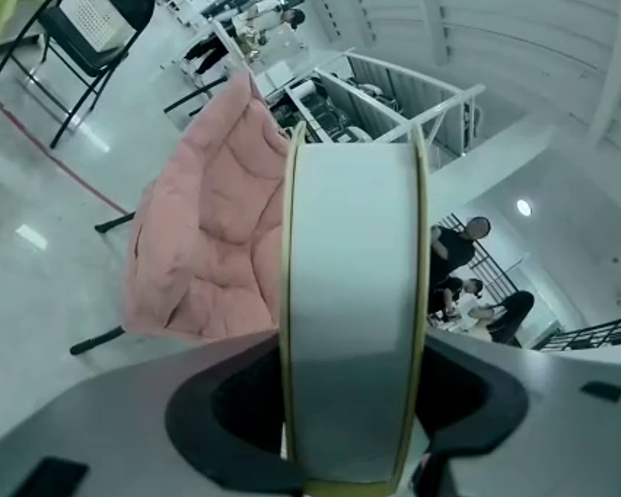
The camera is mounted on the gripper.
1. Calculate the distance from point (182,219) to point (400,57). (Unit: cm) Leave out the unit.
375.1
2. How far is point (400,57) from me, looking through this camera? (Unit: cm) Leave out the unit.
240.3
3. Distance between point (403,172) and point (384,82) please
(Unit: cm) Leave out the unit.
241.8
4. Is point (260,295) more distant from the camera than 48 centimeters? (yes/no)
yes
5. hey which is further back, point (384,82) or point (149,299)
point (384,82)
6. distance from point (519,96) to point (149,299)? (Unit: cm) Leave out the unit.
276.6
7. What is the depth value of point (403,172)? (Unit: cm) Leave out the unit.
8.2
